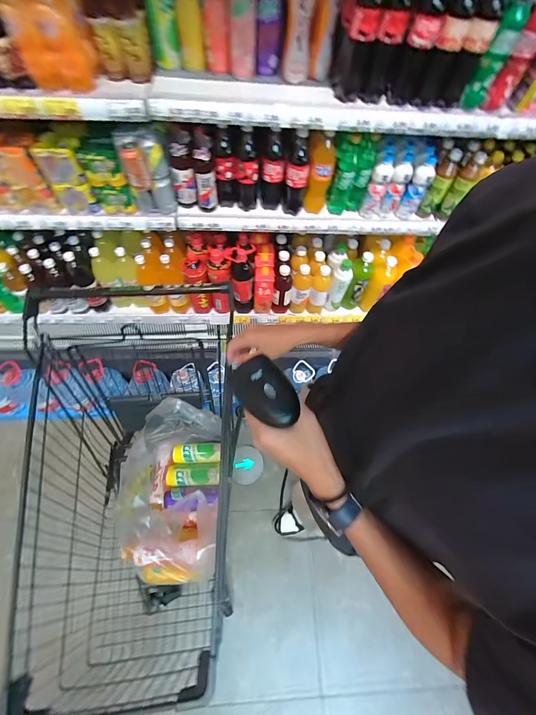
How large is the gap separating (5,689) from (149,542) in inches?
11.93

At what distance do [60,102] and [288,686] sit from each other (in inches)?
74.67

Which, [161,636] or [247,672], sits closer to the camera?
[161,636]

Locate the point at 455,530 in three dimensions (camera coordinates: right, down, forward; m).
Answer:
(0.142, 0.131, 0.223)

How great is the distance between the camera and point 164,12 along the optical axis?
663 mm

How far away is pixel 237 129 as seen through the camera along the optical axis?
796mm

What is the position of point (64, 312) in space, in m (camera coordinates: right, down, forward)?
(-0.866, -0.191, 1.251)

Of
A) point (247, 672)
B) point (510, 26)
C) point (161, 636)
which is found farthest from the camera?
point (247, 672)

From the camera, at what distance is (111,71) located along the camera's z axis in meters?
0.719

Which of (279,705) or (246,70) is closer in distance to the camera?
(246,70)

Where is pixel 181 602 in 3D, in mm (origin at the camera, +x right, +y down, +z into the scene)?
(-237, 667, 801)

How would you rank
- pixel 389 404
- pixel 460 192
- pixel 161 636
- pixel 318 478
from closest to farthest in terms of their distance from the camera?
pixel 389 404, pixel 318 478, pixel 161 636, pixel 460 192

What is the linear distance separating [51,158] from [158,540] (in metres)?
1.072

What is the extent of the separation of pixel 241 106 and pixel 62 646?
1.291m

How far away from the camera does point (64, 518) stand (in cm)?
70.3

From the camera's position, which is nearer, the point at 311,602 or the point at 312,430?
the point at 312,430

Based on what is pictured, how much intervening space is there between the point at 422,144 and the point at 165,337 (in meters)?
1.163

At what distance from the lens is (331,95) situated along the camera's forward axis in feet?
2.466

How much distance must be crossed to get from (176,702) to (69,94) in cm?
124.6

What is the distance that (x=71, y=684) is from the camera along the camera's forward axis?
0.632m

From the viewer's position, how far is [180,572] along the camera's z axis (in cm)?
76.9

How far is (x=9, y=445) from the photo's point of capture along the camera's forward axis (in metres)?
1.477

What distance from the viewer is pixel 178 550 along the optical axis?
76.7cm
